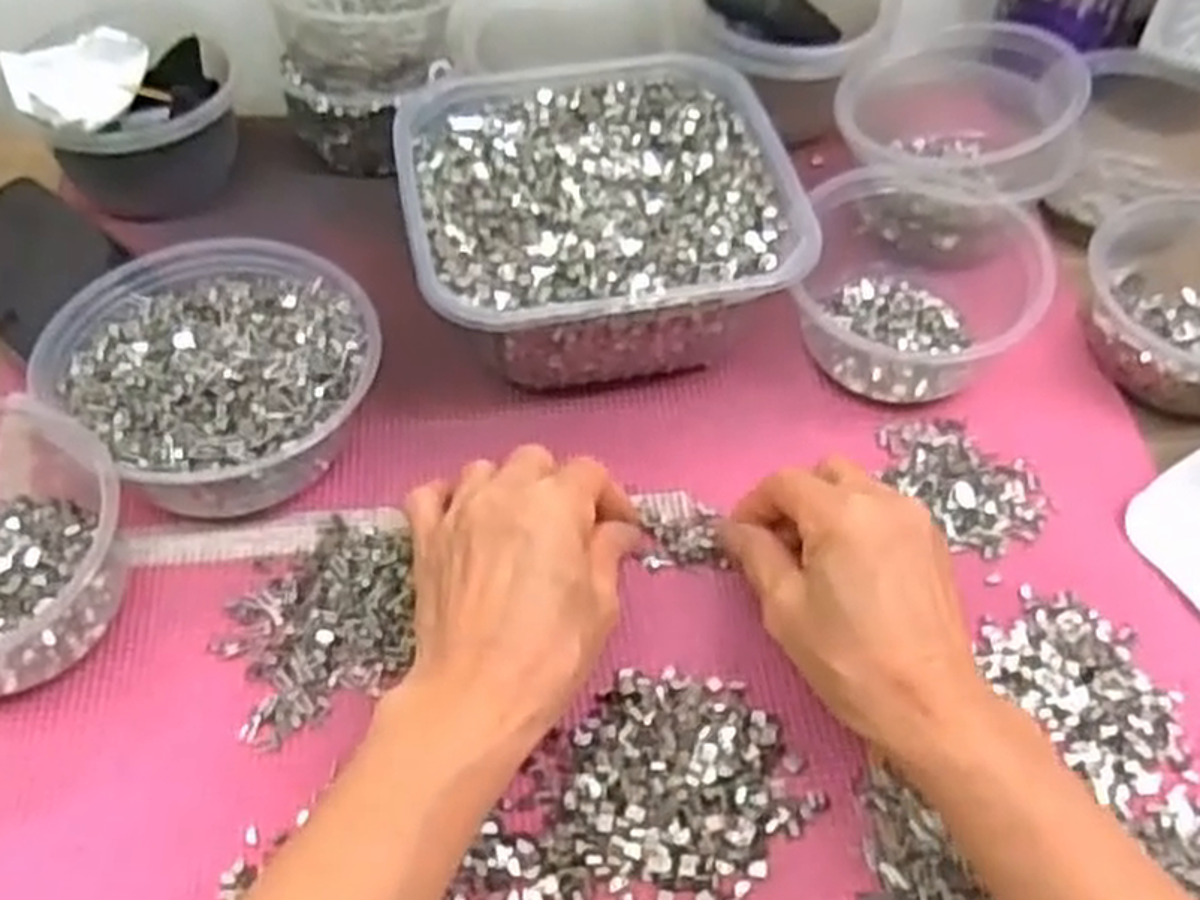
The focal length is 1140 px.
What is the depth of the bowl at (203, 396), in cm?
49.6
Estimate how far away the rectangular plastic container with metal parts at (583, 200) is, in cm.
55.1
